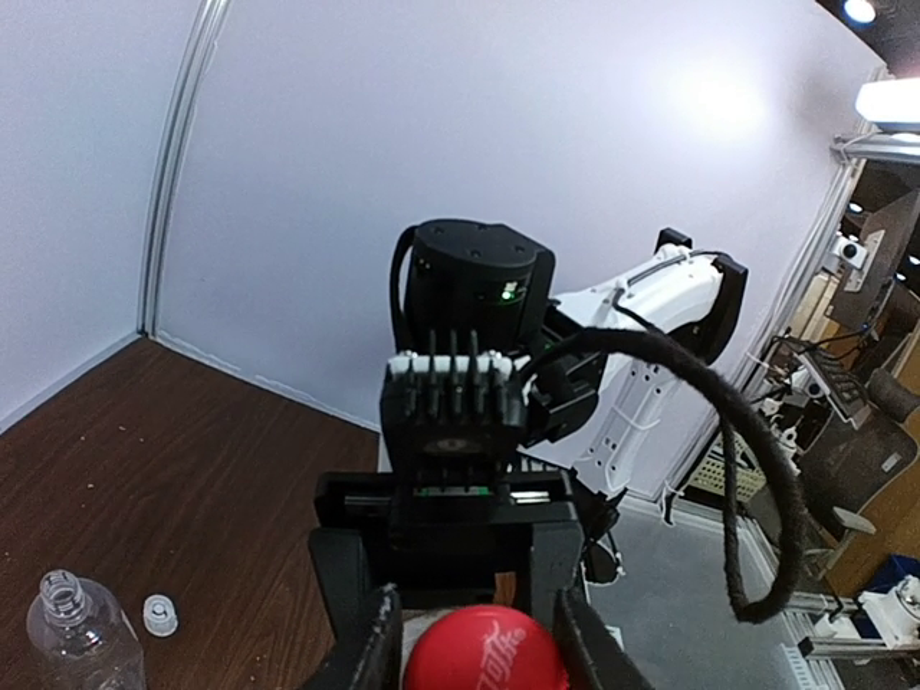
Q: Numbering the items starting from the image's right edge, which gets number 1, the red cap at column 480, row 647 or the white cap at column 161, row 621?
A: The red cap
Q: If the next step is grabbing the white cap at column 161, row 621, which way, right or left in the camera image, should the gripper head?
A: Left
